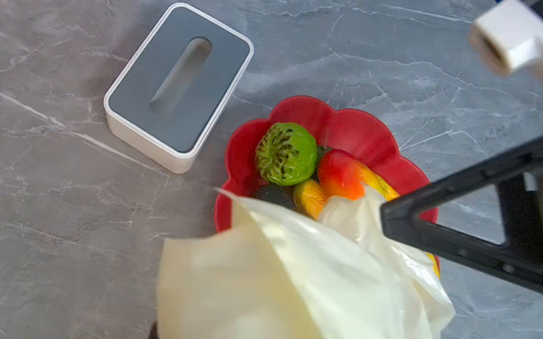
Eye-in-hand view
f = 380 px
Q1. The red flower-shaped dish seen at <361, 127> is less than 10 in from camera, true?
(A) No
(B) Yes
A1. A

Q2. Pixel <37, 142> is less than 39 in from camera, true?
(A) Yes
(B) No
A2. A

Q3. Pixel <541, 146> is less than 10 in from camera, true?
(A) No
(B) Yes
A3. B

Q4. Pixel <298, 137> is less than 13 in from camera, true?
(A) No
(B) Yes
A4. A

Q5. Pixel <70, 42> is less than 30 in from camera, true?
(A) No
(B) Yes
A5. B

Q6. Pixel <74, 166> is less than 38 in from camera, true?
(A) Yes
(B) No
A6. A

